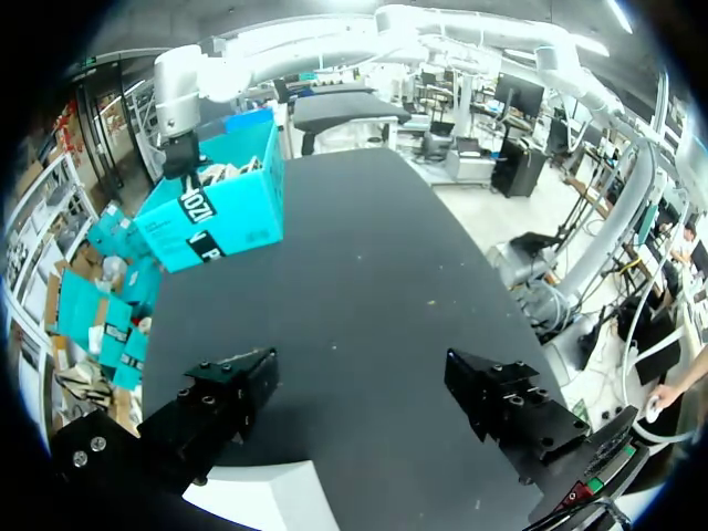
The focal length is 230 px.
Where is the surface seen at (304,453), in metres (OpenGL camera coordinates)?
(-0.068, -0.221, -0.217)

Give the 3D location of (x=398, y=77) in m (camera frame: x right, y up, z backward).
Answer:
(0.759, 3.836, -3.402)

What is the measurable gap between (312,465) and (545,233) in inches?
89.38

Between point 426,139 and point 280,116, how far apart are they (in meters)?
1.50

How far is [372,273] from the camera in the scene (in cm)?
38.8

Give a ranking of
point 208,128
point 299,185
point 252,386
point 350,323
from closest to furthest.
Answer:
1. point 252,386
2. point 350,323
3. point 299,185
4. point 208,128

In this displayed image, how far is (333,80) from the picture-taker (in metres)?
2.34

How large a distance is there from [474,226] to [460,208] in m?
0.21

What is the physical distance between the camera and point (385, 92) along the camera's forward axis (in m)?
3.66

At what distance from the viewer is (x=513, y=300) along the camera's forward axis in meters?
0.35

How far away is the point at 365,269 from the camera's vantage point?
1.291 ft

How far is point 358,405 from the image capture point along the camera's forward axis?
10.18 inches

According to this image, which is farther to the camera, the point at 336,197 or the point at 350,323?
the point at 336,197

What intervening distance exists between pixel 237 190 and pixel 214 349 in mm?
255

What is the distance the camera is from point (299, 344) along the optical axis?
311 mm

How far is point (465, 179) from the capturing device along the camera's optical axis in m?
1.84

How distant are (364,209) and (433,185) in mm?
1611

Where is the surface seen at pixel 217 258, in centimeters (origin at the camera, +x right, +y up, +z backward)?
(-29.2, 2.8, -41.4)

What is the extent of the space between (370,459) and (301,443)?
0.282ft

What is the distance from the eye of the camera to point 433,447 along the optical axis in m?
0.22

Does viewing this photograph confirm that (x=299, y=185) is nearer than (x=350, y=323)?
No

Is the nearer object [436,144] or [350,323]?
[350,323]

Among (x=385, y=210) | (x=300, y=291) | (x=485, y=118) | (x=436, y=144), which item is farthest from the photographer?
(x=485, y=118)
